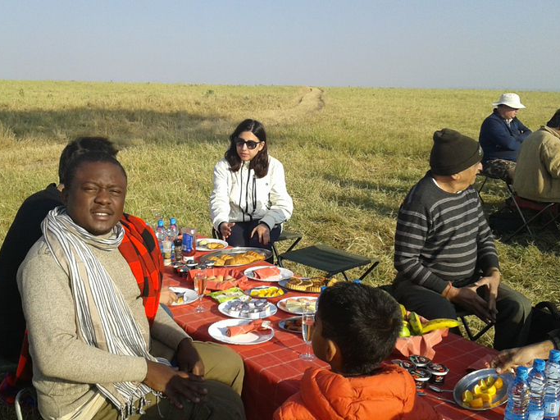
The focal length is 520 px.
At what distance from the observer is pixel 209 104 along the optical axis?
91.3 feet

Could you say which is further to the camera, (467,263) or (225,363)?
(467,263)

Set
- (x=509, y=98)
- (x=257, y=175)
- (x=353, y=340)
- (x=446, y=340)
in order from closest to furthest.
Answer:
(x=353, y=340)
(x=446, y=340)
(x=257, y=175)
(x=509, y=98)

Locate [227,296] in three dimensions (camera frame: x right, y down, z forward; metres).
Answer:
(-0.32, 0.52, 3.16)

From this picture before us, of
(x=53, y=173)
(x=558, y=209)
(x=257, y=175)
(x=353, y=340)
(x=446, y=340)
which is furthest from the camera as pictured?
(x=53, y=173)

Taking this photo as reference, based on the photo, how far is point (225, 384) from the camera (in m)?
2.45

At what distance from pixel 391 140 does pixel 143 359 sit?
13362 mm

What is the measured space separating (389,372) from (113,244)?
4.32 ft

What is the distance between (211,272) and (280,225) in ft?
6.10

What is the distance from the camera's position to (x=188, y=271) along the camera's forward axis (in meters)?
3.50

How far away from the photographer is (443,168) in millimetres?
3460

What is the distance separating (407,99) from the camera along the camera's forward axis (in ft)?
144

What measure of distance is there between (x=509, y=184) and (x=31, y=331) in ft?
22.6

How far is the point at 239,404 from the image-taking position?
2383 millimetres

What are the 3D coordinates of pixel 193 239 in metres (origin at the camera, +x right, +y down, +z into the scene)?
(-0.68, 0.24, 4.11)

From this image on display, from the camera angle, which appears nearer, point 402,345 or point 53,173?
point 402,345

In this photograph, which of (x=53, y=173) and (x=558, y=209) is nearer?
(x=558, y=209)

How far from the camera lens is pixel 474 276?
3.81m

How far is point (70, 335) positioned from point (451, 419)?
59.9 inches

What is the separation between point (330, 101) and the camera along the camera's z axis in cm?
4107

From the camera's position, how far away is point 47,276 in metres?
2.08

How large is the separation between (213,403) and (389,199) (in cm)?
666

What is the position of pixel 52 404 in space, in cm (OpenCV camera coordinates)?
(-94, 80, 215)
